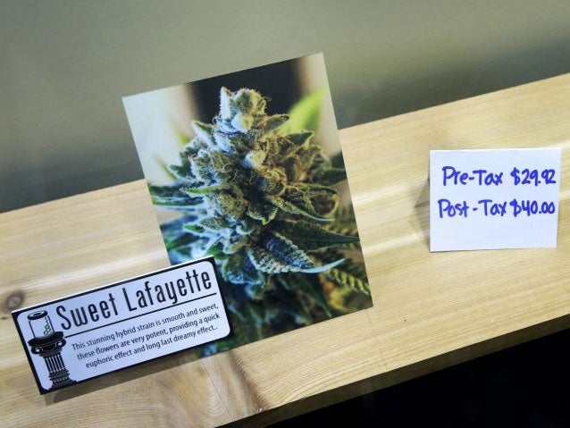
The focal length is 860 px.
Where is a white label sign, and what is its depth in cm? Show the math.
Pixel: (123, 323)
Edge pixels: (27, 352), (220, 295)
Apparent size = √((220 − 27)² + (352 − 295)²) = 201 px
Actual size ≈ 10.4 cm
Distance = focal length × actual size / apparent size = 860 × 10.4 / 201 = 44.5 cm
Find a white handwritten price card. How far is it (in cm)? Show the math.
Pixel: (494, 198)
Edge pixels: (430, 205), (557, 192)
Apparent size = √((557 − 430)² + (205 − 192)²) = 128 px
Actual size ≈ 7.2 cm
Distance = focal length × actual size / apparent size = 860 × 7.2 / 128 = 48.4 cm
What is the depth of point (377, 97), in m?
0.536
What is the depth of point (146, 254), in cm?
47.5
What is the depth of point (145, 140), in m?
0.441
